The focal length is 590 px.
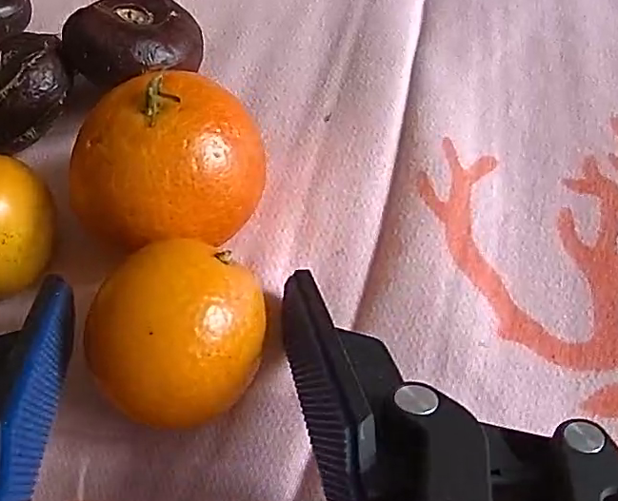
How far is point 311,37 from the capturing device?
0.170 m

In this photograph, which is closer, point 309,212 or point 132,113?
point 132,113

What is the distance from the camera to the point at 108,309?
10.0 cm

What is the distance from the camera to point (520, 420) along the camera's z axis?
4.44 inches

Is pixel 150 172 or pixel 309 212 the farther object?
pixel 309 212

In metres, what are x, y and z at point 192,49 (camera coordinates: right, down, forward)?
(-0.032, -0.057, 0.157)

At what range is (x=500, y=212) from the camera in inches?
5.33

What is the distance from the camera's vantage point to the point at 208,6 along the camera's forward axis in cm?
18.3

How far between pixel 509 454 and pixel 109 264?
0.332 ft

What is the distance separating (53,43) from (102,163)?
63 millimetres

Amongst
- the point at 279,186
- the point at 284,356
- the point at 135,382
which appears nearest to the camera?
the point at 135,382

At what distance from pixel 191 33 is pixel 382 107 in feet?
0.192

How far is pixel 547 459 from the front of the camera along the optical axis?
77mm

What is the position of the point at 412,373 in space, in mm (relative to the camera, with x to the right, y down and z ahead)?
(22, 26, 120)

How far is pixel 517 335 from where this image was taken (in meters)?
0.122

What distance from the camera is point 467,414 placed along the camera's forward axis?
0.079 metres

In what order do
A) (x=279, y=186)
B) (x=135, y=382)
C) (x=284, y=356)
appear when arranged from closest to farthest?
(x=135, y=382)
(x=284, y=356)
(x=279, y=186)

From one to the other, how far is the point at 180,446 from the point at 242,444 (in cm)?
1.3

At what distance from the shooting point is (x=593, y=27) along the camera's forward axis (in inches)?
6.18

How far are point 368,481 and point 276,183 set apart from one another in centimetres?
8.9

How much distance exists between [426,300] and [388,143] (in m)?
0.043

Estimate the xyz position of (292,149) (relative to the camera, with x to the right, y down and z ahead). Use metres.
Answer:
(-0.004, -0.026, 0.151)

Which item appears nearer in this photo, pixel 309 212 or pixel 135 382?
pixel 135 382
